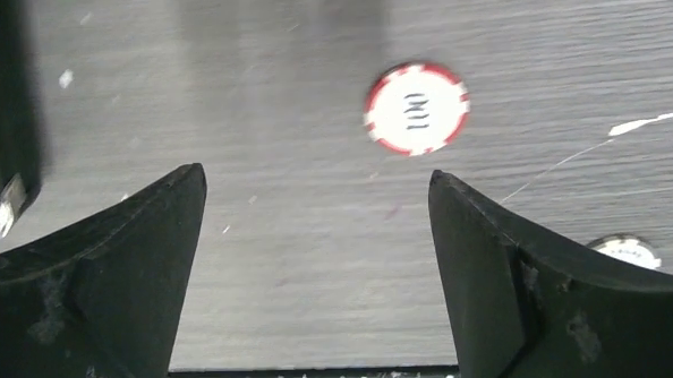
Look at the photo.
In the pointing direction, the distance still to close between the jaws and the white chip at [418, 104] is 2.0 in.
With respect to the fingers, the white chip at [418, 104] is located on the right.
